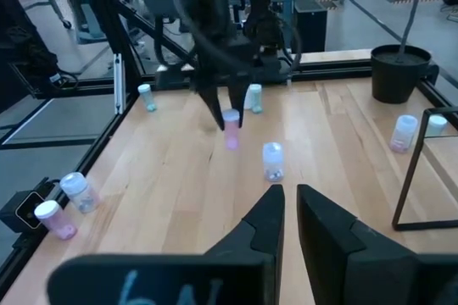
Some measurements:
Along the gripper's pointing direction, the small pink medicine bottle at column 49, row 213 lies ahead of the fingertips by 8 inches.
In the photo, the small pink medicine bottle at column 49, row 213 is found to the left of the gripper.
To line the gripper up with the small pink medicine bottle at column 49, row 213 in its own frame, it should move 12 inches to the left and 6 inches down.
